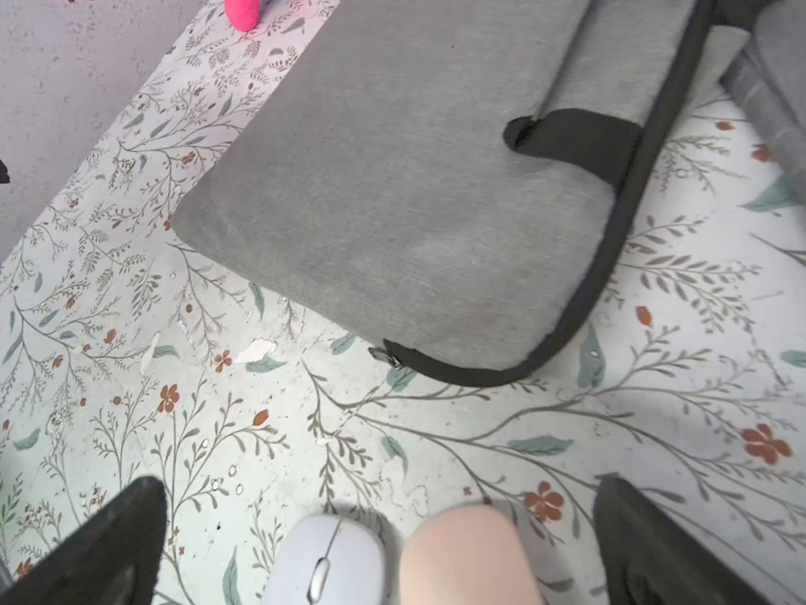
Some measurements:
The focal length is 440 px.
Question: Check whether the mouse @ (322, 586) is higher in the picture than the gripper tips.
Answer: No.

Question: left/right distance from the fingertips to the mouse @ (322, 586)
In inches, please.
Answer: Left: 1.0 in.

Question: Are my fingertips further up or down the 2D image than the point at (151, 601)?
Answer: Up.

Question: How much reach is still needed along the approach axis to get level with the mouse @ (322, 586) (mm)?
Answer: 50 mm.

